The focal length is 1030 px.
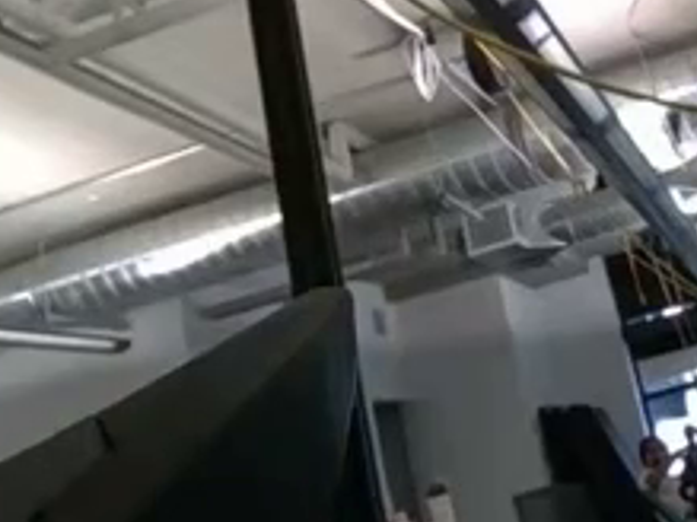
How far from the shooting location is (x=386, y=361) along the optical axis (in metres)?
6.00

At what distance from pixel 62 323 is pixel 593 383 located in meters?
2.79

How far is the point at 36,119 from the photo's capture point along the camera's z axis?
14.044 feet

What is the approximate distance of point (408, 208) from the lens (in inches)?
211.07

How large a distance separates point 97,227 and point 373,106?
60.01 inches

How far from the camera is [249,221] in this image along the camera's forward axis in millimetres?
5078

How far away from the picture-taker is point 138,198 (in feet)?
16.79

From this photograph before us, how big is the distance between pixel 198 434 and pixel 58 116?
173.37 inches

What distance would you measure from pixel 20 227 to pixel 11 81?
4.532 ft

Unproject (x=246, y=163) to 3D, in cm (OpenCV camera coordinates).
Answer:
(-44.8, -46.1, 498.2)

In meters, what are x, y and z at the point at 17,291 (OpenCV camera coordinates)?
(-1.569, 0.125, 5.508)

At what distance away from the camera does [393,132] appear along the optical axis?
5163 millimetres

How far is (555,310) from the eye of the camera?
5.80 m

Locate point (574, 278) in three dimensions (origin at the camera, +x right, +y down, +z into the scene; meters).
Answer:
(1.293, 0.104, 5.816)

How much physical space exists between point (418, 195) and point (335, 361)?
5.16 m

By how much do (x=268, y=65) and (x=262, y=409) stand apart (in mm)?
852

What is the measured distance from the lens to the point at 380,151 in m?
5.18

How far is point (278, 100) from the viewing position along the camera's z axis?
90.5 centimetres
